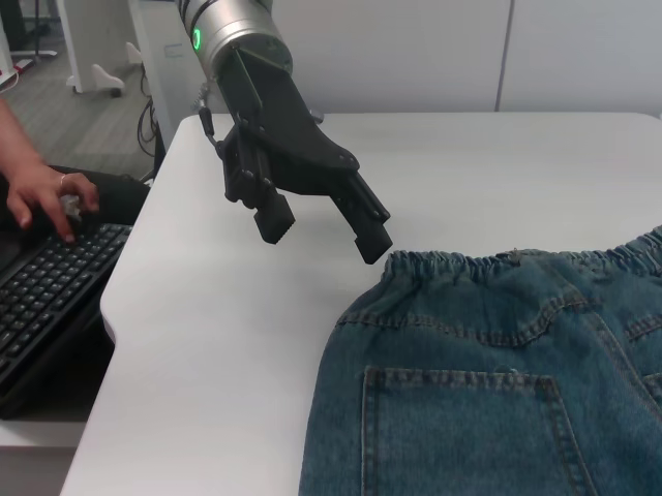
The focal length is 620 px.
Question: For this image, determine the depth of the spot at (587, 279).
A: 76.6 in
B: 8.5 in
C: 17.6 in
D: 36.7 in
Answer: C

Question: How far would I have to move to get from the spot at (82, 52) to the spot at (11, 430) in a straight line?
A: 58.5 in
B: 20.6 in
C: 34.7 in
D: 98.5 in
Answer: D

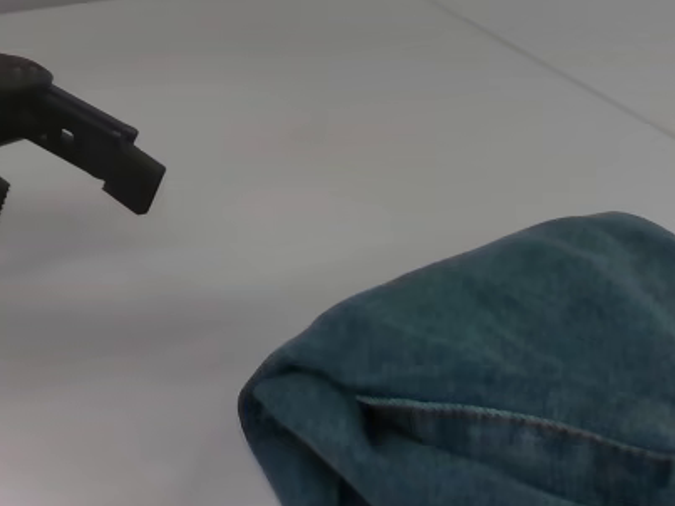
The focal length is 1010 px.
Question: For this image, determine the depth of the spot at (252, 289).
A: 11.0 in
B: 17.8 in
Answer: B

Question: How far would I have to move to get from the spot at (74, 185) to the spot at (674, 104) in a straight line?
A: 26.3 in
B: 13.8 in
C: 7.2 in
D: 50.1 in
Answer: B

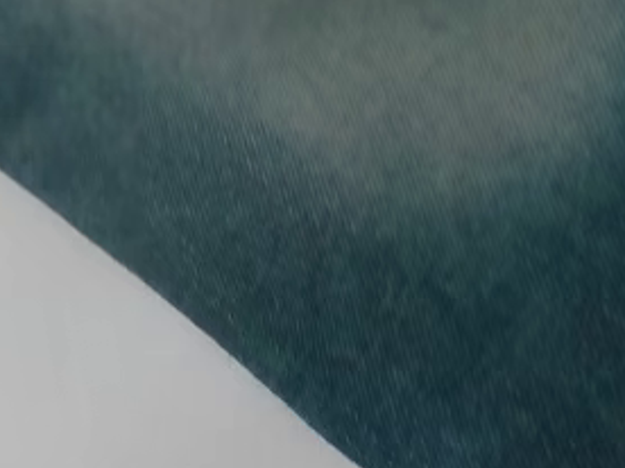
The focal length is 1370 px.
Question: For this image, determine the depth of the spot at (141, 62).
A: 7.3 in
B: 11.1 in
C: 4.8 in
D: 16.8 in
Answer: B

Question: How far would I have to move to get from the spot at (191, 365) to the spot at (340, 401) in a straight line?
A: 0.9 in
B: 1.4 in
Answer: B

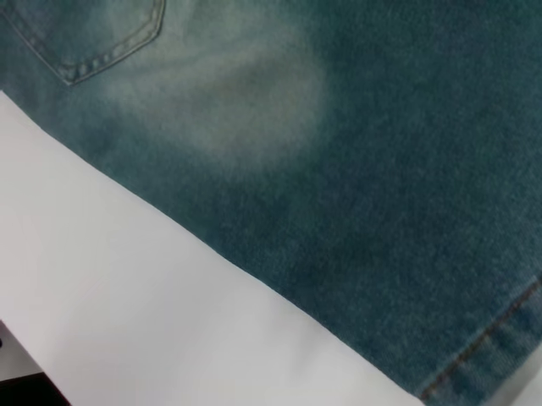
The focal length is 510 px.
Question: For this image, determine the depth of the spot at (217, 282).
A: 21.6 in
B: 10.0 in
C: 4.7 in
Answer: B

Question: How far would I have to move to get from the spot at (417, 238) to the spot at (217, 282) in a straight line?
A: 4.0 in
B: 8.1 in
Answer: A

